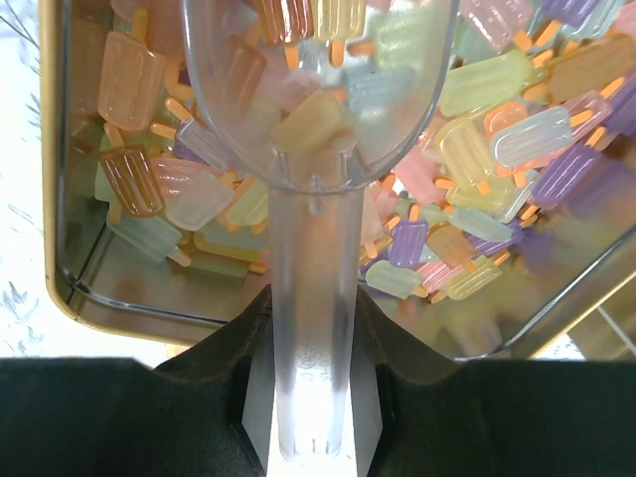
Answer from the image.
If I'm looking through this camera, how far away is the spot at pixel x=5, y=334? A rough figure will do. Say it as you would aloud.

Two hundred two millimetres.

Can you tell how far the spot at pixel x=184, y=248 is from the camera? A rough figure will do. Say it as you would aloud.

One hundred fifty-nine millimetres.

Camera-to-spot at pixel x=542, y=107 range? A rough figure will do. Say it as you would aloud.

One hundred thirty-six millimetres.

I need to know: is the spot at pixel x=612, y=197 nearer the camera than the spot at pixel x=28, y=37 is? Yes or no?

No.

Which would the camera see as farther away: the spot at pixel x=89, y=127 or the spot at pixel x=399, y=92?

The spot at pixel x=89, y=127.

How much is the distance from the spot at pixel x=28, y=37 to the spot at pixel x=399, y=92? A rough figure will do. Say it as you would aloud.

One hundred fifteen millimetres.

